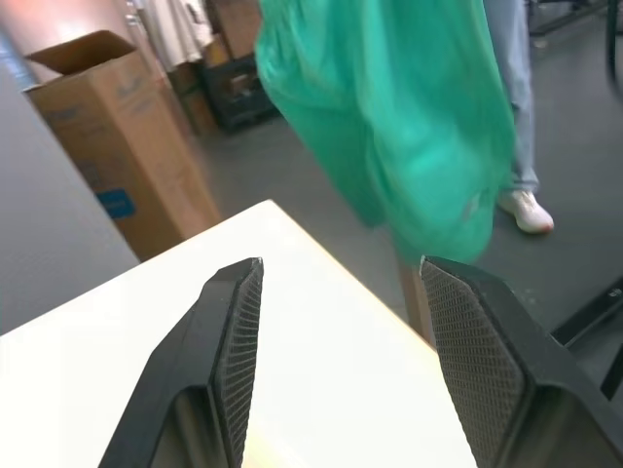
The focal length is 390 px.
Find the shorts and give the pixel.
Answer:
[409,128]

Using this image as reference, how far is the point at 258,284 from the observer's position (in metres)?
0.10

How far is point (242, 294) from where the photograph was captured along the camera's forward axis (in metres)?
0.08

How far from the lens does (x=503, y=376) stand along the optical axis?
63 millimetres

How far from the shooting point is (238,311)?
2.92 inches

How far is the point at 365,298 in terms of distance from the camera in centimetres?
29.8

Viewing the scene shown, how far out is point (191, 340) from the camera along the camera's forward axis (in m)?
0.07

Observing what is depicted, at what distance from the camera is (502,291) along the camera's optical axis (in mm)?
74

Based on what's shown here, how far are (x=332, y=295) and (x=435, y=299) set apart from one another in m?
0.22

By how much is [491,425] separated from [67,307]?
470 mm

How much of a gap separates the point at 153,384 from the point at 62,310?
0.45 m

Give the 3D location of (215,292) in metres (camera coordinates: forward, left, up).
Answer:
(0.078, 0.019, -0.011)

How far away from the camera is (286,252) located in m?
0.38

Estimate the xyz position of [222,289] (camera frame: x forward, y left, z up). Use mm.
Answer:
(78, 18, -11)
